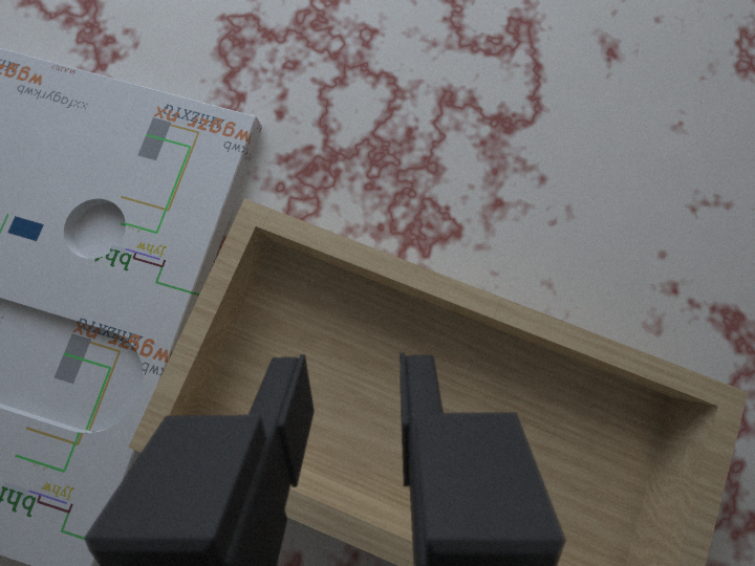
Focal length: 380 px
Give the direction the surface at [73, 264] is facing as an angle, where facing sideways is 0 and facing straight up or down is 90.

roughly 90 degrees

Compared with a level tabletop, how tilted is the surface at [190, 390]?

roughly 90 degrees

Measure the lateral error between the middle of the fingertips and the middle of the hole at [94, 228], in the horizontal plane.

roughly 0.130 m

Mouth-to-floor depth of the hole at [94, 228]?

roughly 0.006 m

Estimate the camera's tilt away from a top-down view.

roughly 9 degrees

